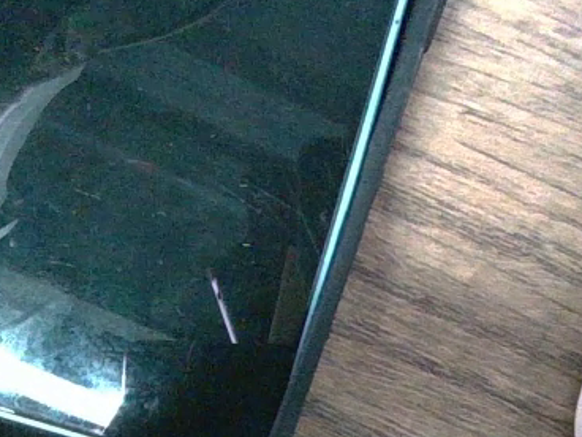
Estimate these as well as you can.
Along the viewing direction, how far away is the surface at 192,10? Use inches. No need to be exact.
4 inches.
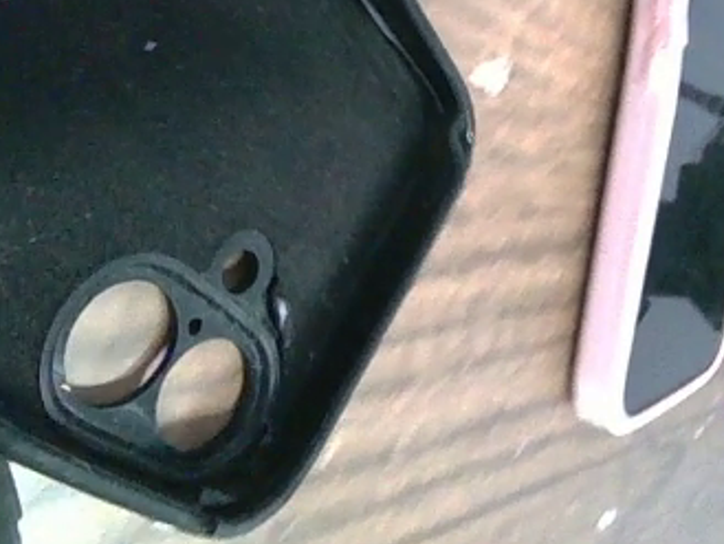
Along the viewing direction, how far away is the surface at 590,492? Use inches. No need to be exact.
9 inches.
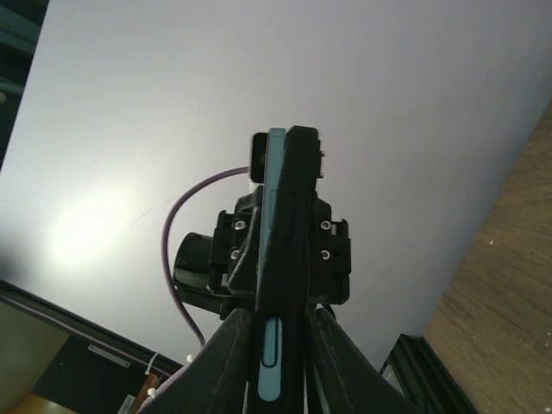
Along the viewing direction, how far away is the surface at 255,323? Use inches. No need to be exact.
4 inches.
